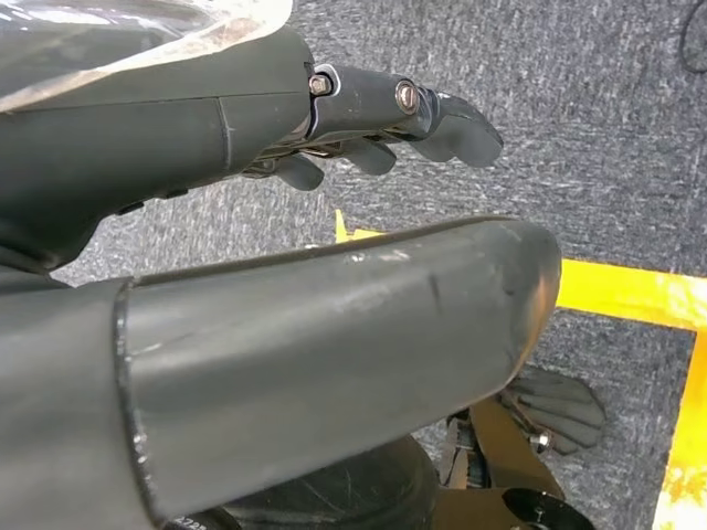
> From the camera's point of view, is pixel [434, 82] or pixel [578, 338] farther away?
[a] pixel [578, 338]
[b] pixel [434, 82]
[b] pixel [434, 82]
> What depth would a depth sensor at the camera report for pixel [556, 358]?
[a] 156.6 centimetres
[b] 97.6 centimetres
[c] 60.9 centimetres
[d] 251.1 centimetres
[c] 60.9 centimetres
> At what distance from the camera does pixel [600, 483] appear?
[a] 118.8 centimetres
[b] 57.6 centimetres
[b] 57.6 centimetres
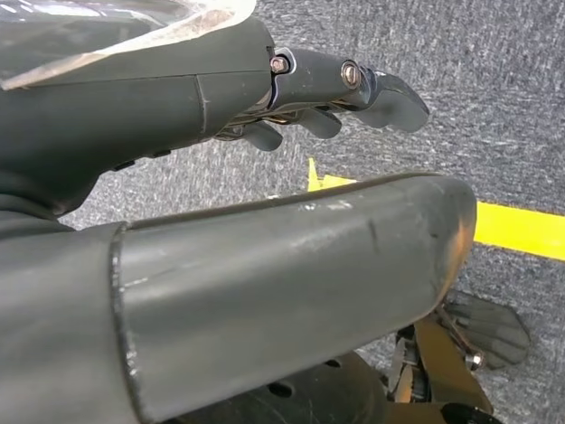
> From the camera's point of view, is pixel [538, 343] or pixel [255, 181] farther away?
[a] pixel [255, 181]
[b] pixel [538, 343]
[a] pixel [255, 181]
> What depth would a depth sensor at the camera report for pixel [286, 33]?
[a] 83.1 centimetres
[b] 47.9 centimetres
[a] 83.1 centimetres
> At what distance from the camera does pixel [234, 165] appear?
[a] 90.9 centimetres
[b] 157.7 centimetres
[a] 90.9 centimetres
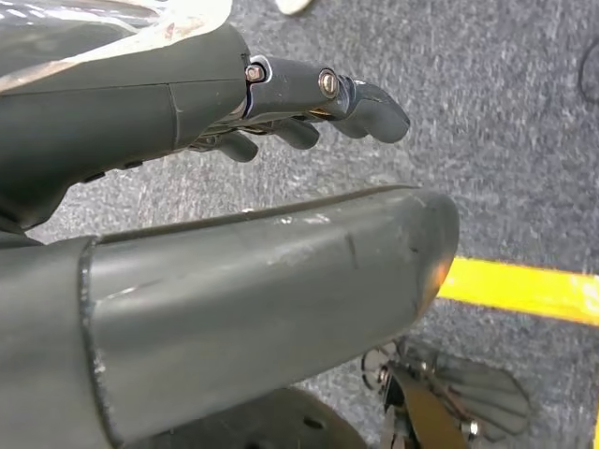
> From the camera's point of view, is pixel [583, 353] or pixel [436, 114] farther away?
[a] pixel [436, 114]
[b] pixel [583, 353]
[a] pixel [436, 114]
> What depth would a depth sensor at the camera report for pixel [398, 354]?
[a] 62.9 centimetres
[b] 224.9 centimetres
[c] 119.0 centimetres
[a] 62.9 centimetres
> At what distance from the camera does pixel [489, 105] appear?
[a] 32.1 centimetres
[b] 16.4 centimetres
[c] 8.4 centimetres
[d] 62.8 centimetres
[d] 62.8 centimetres
